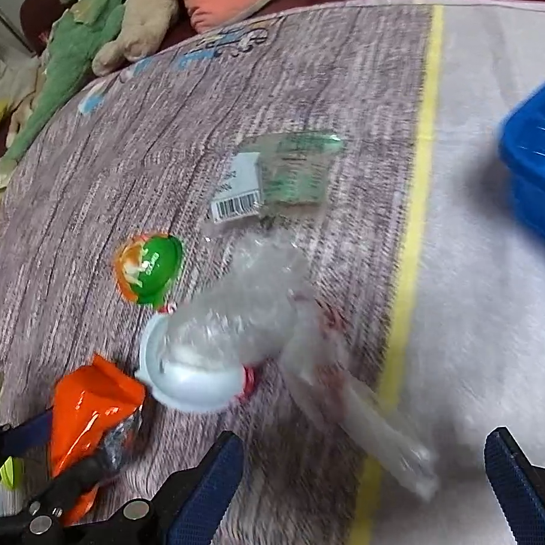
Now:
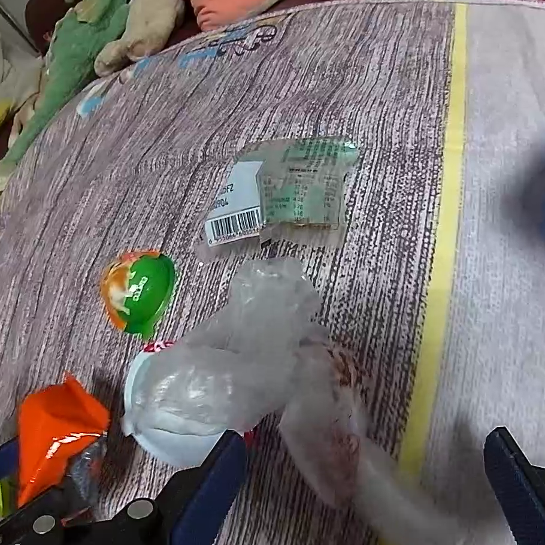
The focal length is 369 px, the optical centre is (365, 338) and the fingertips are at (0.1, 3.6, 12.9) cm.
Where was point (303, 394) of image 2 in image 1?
[298, 336]
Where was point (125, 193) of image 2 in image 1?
[132, 184]
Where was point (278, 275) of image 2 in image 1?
[273, 245]
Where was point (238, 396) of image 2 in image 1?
[246, 334]
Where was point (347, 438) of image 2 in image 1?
[335, 368]
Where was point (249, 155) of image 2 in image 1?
[247, 147]
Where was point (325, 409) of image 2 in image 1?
[316, 346]
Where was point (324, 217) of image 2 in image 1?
[312, 197]
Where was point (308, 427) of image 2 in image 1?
[301, 362]
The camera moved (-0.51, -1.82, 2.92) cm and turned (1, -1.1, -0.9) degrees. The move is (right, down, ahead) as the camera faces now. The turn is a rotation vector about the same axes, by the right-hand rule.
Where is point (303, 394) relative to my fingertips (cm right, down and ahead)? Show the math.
In image 1: (298, 336)
Lens distortion: small
With the camera's turn undone = (298, 336) rotated by (-1, 1.1, 0.9) degrees = (305, 341)
Parallax in y = 341 - 394 = -53 px
Pixels from centre = 341 - 338 = 3 px
Depth = (focal length * move down - pixels from centre * move ahead) / parallax = (369 * (-1.82) - 3 * 2.92) / (-53) = (-671.58 - 8.76) / (-53) = -680.34 / (-53) = 12.8 cm
Right of the camera = (x - centre x) * depth / focal length = (303 - 365) * 12.8 / 369 = -2.2 cm
Down from the camera = (y - centre y) * depth / focal length = (394 - 338) * 12.8 / 369 = 1.9 cm
Offset = (right, down, depth) - fingertips = (-2.2, 1.9, 12.8) - (0.1, 3.6, 12.9) = (-2.3, -1.7, -0.1) cm
Between the fingers? maybe
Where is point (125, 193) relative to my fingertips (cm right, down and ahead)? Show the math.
In image 1: (132, 184)
Lens distortion: too large to triangulate
Estimated depth: about 23.4 cm
Right of the camera: about -19.4 cm
Down from the camera: about -11.7 cm
Offset = (right, down, depth) - fingertips = (-19.4, -11.7, 23.4) - (0.1, 3.6, 12.9) = (-19.5, -15.3, 10.5) cm
Between the fingers? no
